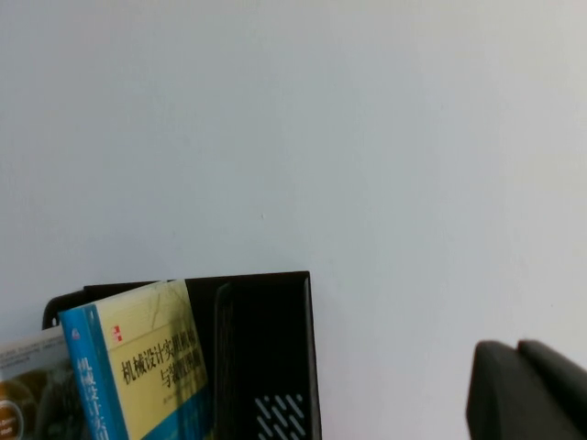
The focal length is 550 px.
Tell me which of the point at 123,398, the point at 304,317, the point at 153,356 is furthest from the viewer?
the point at 304,317

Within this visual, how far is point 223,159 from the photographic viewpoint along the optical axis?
1.913 feet

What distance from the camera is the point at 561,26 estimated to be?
0.545 m

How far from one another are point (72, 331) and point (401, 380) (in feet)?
1.095

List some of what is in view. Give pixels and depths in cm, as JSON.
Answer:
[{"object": "book stand", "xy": [276, 348], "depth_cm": 58.5}]

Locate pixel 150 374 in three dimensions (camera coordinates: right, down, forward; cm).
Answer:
(-12.1, 12.2, 48.1)

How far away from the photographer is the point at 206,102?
58.4cm

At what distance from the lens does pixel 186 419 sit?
1.721ft

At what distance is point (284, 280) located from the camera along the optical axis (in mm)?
582

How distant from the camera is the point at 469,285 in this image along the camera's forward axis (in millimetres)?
563

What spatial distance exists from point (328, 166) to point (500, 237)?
18.5 centimetres

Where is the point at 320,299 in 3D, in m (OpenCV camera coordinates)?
(0.030, 0.070, 0.582)

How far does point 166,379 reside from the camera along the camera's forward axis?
1.657 feet

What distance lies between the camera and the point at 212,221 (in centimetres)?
58.6

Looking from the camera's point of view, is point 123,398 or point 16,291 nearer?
point 123,398

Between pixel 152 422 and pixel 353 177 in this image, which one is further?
pixel 353 177

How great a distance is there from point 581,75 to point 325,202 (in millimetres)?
277

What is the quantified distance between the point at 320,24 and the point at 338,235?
216 millimetres
